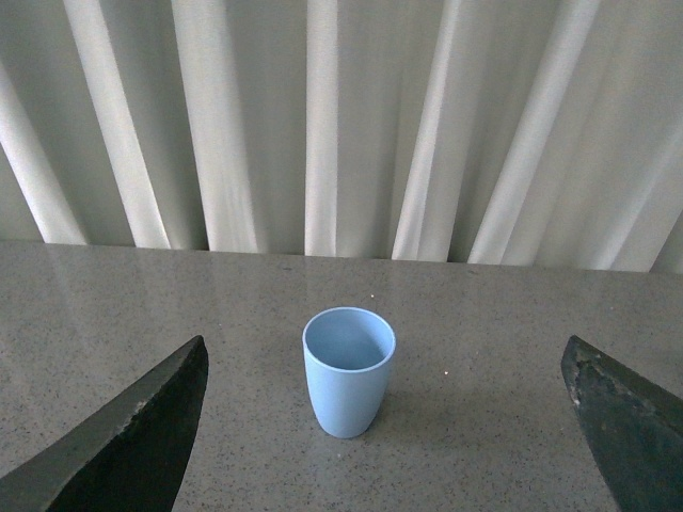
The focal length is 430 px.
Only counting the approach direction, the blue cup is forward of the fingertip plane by 0.238 metres.
